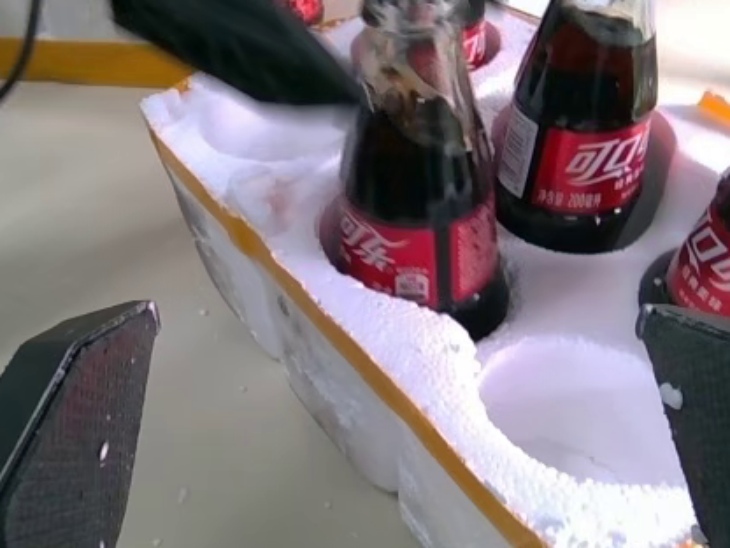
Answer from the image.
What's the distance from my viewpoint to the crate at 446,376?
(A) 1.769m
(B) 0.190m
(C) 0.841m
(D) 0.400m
B
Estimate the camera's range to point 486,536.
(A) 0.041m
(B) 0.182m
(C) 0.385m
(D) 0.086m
B
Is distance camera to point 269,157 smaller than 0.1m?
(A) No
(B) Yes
A
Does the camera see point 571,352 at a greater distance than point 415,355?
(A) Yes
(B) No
A
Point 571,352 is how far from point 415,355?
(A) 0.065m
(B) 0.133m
A
